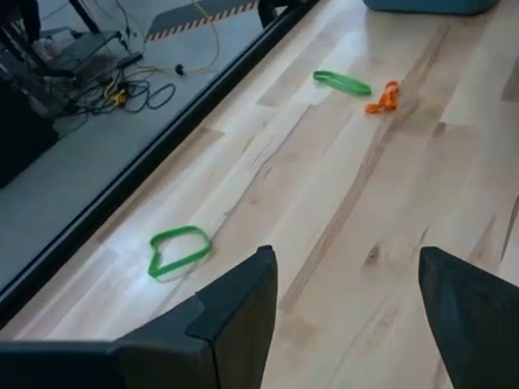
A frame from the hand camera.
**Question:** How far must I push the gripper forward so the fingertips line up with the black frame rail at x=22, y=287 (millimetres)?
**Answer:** Still 194 mm.

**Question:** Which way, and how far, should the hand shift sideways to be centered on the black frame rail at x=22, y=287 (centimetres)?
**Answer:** My estimate is 27.7 cm left.

